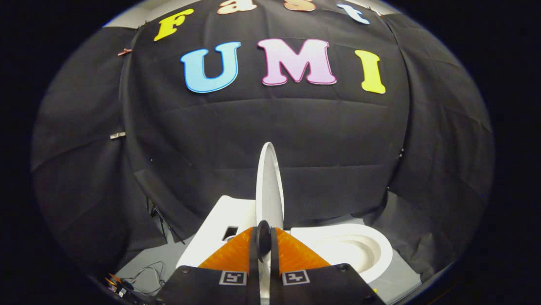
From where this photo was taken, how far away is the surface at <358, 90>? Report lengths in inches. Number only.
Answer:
27.5
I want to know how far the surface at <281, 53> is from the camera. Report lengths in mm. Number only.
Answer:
643
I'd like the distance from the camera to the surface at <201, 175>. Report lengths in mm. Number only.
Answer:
900
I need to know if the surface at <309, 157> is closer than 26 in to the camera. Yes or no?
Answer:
no
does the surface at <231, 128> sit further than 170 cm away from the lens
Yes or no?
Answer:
no
